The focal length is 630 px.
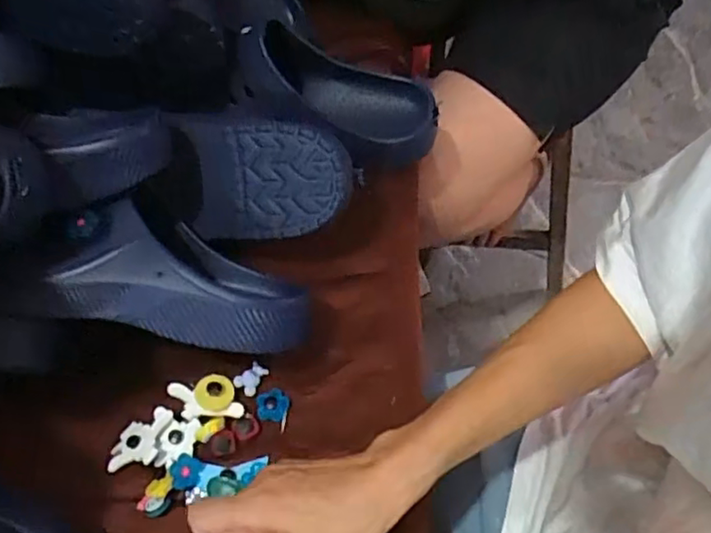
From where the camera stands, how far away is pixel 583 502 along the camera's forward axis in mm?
470

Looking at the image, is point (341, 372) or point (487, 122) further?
point (487, 122)

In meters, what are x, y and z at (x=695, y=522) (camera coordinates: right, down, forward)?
(0.176, 0.133, 0.339)

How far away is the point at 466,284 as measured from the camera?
132.1cm

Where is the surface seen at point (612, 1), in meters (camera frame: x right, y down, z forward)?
(0.292, -0.302, 0.740)

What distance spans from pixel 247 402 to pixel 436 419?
16.8 cm

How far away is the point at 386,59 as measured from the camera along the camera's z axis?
2.408ft

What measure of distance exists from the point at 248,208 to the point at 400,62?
1.116ft

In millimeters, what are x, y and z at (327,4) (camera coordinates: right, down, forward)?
(-31, -296, 711)

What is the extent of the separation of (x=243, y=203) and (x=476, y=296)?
88.4 centimetres

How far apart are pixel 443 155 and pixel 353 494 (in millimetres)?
417

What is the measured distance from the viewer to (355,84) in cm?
62.1

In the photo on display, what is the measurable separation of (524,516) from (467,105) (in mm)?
416

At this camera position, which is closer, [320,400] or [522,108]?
[320,400]

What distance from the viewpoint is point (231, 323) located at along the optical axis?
435mm

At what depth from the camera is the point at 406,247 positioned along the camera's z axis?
57.1 cm

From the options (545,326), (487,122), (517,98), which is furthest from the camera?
(517,98)

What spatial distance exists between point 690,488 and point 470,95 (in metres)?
0.478

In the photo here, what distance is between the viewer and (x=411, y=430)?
38.5 cm

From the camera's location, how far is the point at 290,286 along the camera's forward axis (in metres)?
0.518

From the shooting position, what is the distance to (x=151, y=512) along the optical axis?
440 mm

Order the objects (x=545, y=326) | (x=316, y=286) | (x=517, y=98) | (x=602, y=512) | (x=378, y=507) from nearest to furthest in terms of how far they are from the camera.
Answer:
1. (x=378, y=507)
2. (x=545, y=326)
3. (x=602, y=512)
4. (x=316, y=286)
5. (x=517, y=98)

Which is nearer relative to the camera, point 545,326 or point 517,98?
point 545,326
